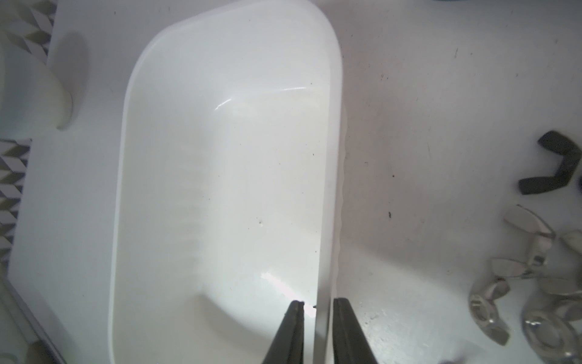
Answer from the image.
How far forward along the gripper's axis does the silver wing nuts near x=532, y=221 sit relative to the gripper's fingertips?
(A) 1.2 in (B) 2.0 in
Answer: (A)
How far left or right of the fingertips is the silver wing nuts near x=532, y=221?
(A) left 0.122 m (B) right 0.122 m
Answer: (B)
